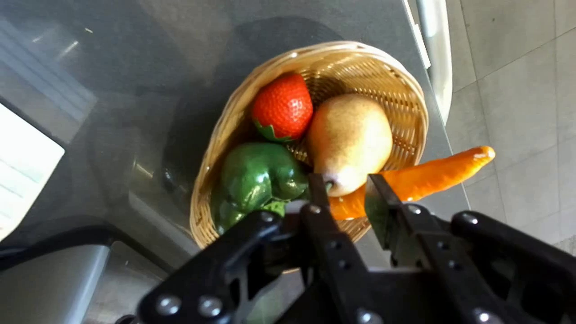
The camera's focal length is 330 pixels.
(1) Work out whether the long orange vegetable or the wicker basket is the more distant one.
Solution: The wicker basket.
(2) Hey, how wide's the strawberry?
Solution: 0.042 metres.
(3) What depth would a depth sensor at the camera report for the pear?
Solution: 0.209 metres.
